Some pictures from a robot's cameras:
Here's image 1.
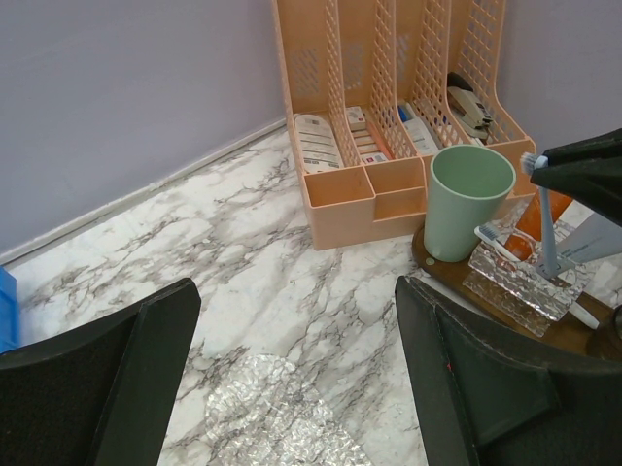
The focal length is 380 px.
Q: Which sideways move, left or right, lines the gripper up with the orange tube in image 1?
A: Right
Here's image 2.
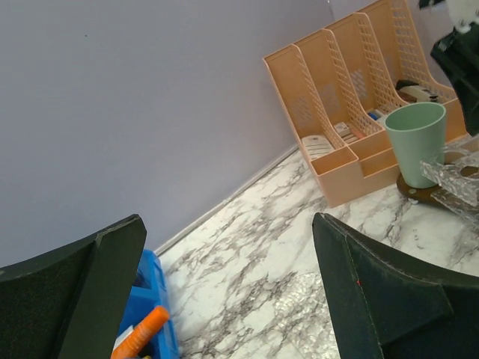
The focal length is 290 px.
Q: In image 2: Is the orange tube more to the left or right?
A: Left
